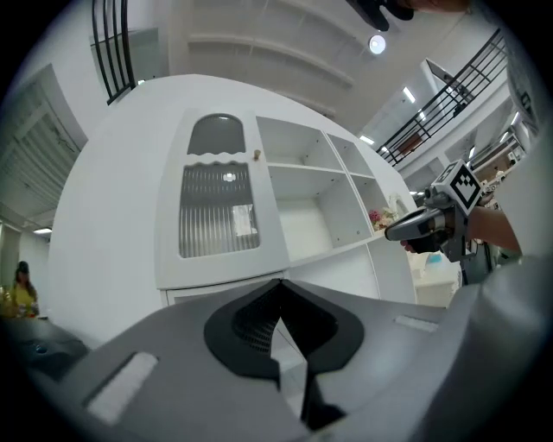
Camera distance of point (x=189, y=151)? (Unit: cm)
around 32 cm
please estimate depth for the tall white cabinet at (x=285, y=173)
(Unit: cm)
around 46 cm
